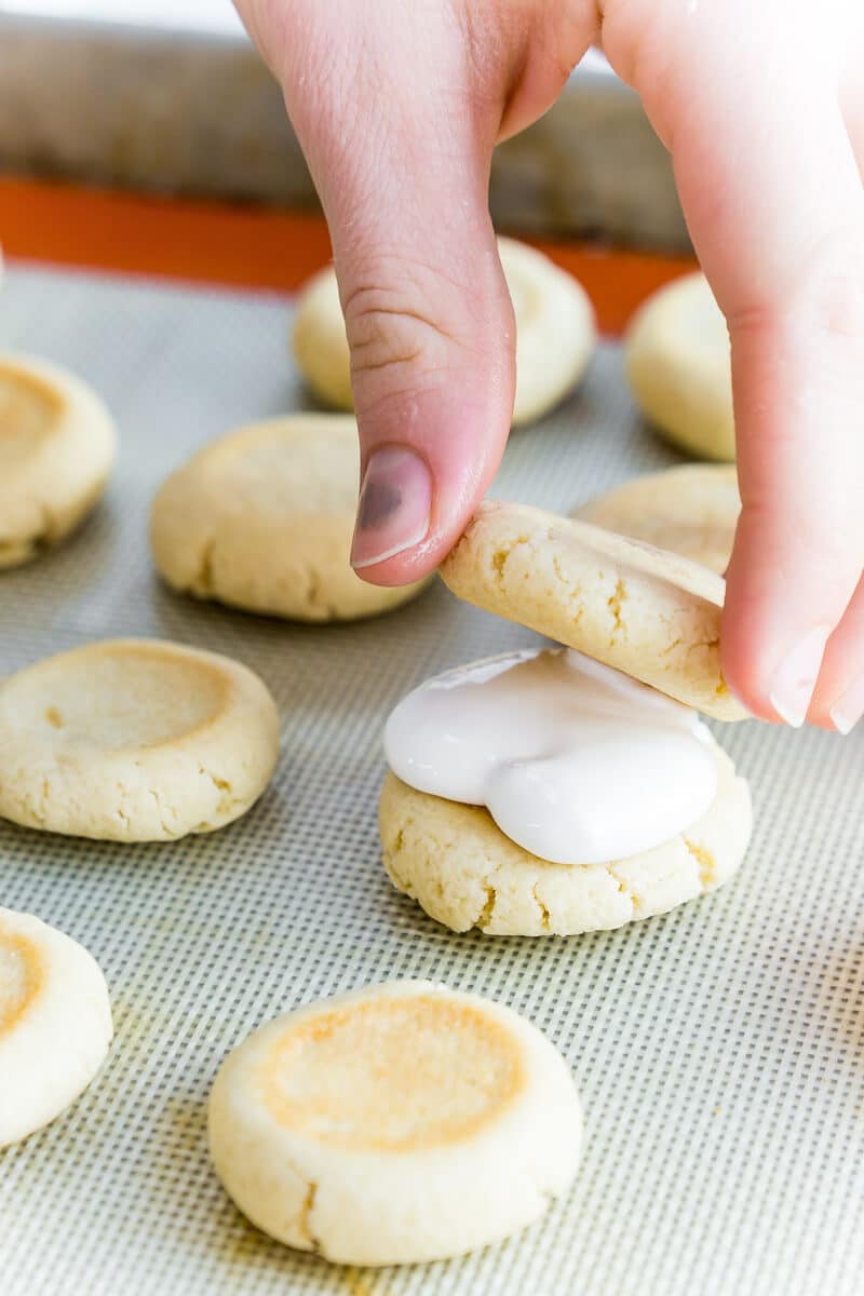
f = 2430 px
To fit around the round sugar cookie seen at x=394, y=1123, the fingers should spread 4.3 cm.
The width of the cookie sandwich is 4.6 cm.
In real life, the glossy marshmallow cream is about 4.4 cm long.
